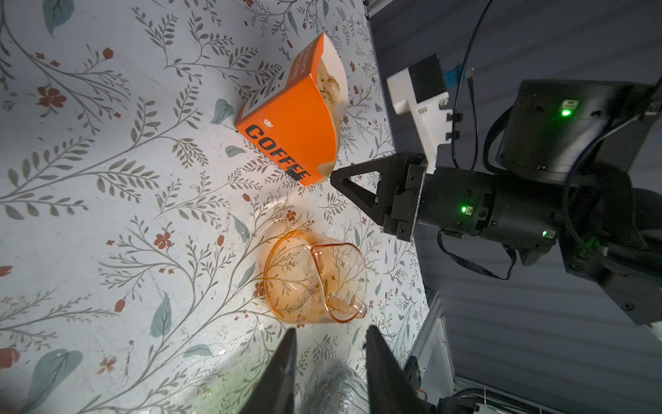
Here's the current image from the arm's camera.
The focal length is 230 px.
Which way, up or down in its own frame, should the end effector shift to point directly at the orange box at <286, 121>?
Up.
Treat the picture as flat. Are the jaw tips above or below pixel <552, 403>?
Above.
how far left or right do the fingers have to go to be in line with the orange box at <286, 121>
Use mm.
Left 40 millimetres.
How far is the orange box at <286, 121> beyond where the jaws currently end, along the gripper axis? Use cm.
About 17.3 centimetres.
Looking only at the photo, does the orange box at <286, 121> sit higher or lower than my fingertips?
Higher.
